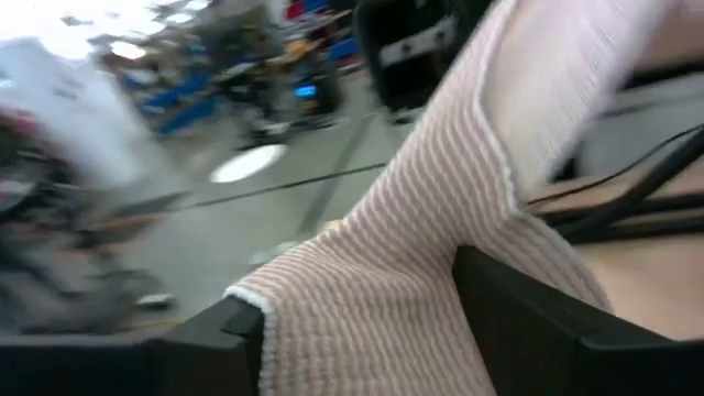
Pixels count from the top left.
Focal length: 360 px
Q1. please estimate depth for the spot at (131,307)
Round it. Answer in a sentence.
A1. Looking through the camera, the spot at (131,307) is about 2.4 m away.

Q2. Say whether the spot at (616,275) sits closer to the lens than the spot at (246,241) does. (Y/N)
A2. Y

Q3. So how much further back is the spot at (261,191) than the spot at (143,277), then? Round it. Answer in a sentence.
A3. The spot at (261,191) is farther from the camera than the spot at (143,277) by 0.6 m.

Q4. The spot at (640,173) is how far from the camera? Round it. Answer in a sentence.
A4. Looking through the camera, the spot at (640,173) is about 0.6 m away.

